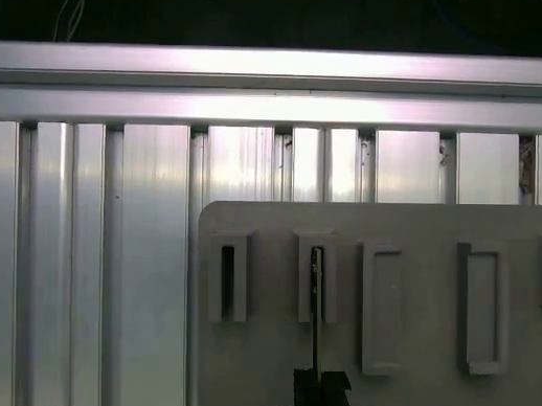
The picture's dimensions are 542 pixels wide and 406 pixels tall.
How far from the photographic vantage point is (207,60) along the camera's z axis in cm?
20.1

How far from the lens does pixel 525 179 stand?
0.198 metres

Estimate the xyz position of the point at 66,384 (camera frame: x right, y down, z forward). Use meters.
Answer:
(-0.096, 0.086, 0.194)

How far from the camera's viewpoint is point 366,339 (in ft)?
0.573

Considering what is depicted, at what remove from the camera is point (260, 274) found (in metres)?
0.188

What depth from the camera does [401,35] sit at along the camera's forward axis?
3.455ft

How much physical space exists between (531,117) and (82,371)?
0.814ft

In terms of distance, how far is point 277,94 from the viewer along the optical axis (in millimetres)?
203

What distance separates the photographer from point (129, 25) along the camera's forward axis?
106.3 centimetres

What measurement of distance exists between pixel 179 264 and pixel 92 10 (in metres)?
1.082

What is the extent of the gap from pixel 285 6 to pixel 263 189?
3.250 ft

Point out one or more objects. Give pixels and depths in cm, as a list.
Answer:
- grey fixture plate [263, 358]: 18.6 cm

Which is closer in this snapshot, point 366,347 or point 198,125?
point 366,347

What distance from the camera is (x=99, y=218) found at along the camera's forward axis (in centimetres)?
19.9

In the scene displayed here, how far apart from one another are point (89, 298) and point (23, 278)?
0.106 feet

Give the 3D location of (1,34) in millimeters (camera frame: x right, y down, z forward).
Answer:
(-660, -413, 1066)

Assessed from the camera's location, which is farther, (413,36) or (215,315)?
(413,36)
